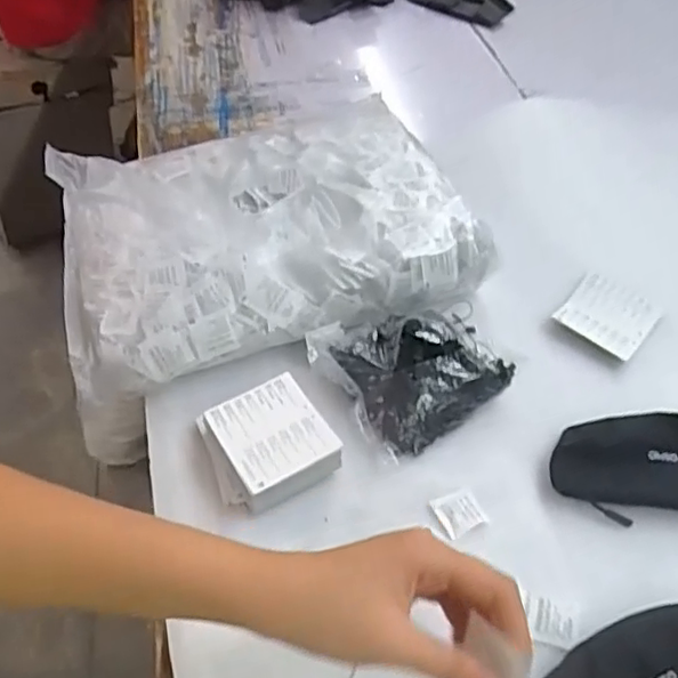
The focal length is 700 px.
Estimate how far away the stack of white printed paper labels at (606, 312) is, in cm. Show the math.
Endpoints: (571, 293), (646, 338)
True size: about 9.7 cm
Size in the image = sqrt((646 - 571)^2 + (338 - 293)^2) = 87 px
Distance = focal length * true size / size in the image = 700 * 9.7 / 87 = 78.0 cm
